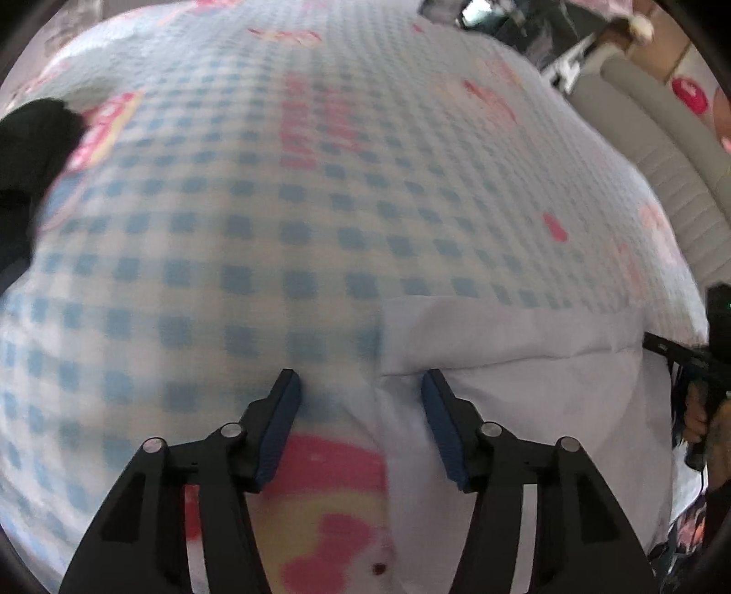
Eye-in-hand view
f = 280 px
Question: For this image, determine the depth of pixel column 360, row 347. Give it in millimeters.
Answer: 119 millimetres.

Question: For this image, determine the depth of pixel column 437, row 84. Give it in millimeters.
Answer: 312 millimetres.

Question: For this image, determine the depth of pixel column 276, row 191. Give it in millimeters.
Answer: 143 millimetres.

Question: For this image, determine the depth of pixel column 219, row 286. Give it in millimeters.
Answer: 112 millimetres.

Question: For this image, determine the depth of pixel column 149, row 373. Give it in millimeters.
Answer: 86 millimetres.

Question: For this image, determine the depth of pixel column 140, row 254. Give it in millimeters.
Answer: 105 millimetres.

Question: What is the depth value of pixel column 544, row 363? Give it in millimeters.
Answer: 146 millimetres.

